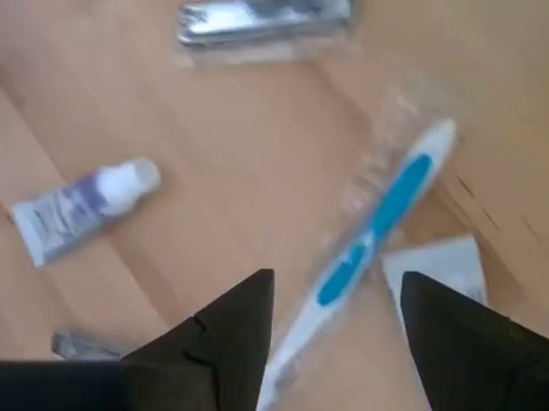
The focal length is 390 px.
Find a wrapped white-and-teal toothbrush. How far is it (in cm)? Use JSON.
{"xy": [374, 234], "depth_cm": 15.6}
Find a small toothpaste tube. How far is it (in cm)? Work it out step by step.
Position in the image: (85, 206)
Edges: (79, 179), (101, 229)
Size in the image = sqrt((101 - 79)**2 + (229 - 179)**2) = 55 px
Actual size ~ 2.7 cm
Distance = focal length * actual size / size in the image = 390 * 2.7 / 55 = 19.1 cm
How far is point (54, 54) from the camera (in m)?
0.206
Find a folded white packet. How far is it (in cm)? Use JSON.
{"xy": [438, 266], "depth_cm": 15.2}
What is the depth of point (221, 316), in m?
0.074
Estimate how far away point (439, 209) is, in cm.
15.2
